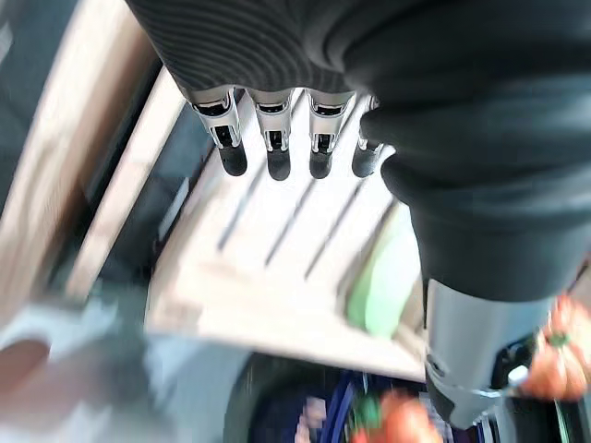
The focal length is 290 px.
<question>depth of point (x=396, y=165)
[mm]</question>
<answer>68</answer>
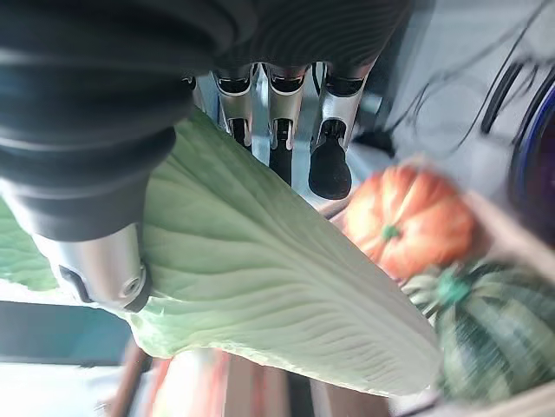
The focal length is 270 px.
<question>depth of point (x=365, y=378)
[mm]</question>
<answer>140</answer>
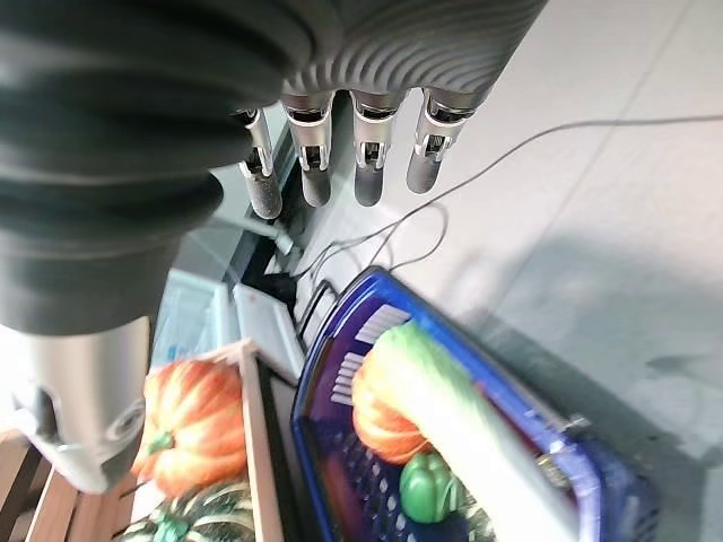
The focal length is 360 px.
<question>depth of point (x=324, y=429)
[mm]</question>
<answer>628</answer>
